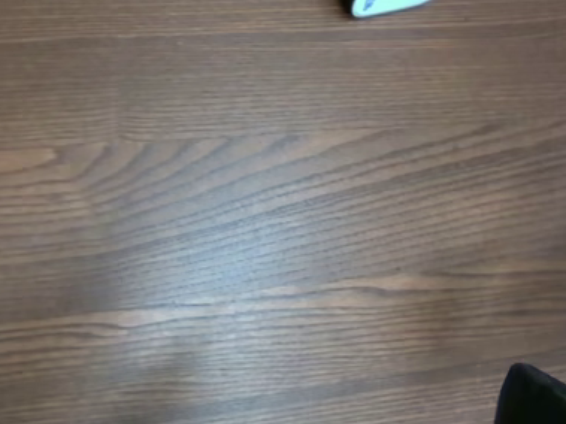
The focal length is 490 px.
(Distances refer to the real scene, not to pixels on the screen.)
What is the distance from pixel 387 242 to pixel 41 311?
263mm

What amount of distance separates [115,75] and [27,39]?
0.072 m

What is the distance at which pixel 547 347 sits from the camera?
0.414 metres

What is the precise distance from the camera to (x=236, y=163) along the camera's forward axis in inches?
14.73

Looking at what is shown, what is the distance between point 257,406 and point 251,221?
13.3cm

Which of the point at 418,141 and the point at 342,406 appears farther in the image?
the point at 418,141

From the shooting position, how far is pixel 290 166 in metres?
0.386

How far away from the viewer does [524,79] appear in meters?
0.468

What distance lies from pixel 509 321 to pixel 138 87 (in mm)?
346

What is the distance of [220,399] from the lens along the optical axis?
0.332 m

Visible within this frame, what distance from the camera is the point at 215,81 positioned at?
384mm

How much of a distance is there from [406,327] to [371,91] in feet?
0.635

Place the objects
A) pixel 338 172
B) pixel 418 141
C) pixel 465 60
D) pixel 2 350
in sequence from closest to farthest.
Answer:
pixel 2 350, pixel 338 172, pixel 418 141, pixel 465 60

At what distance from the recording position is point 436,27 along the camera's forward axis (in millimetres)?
455

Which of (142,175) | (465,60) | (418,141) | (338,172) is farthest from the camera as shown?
(465,60)

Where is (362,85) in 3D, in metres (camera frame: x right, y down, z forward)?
(0.064, -0.105, 0.420)

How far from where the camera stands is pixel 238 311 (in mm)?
349

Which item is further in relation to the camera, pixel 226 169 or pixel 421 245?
pixel 421 245

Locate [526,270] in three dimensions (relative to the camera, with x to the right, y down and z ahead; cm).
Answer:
(19.6, 4.9, 42.4)

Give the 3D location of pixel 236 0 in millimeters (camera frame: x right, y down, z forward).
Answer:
(-39, -176, 406)

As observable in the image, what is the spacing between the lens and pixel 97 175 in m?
0.342

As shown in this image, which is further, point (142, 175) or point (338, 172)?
point (338, 172)

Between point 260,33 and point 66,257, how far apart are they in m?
0.238
